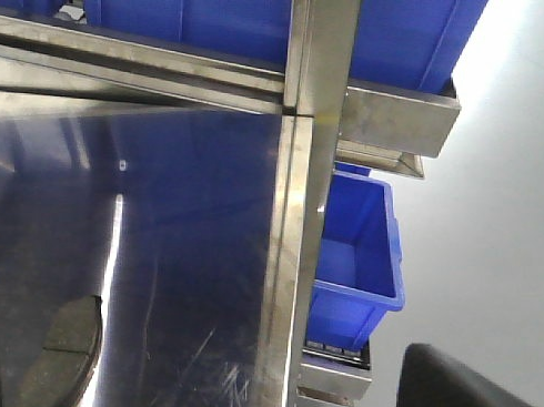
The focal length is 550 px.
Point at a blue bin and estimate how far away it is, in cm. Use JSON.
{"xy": [358, 280], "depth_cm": 119.0}
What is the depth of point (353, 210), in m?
1.23
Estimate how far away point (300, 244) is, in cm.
45.5
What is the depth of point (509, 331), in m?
1.34
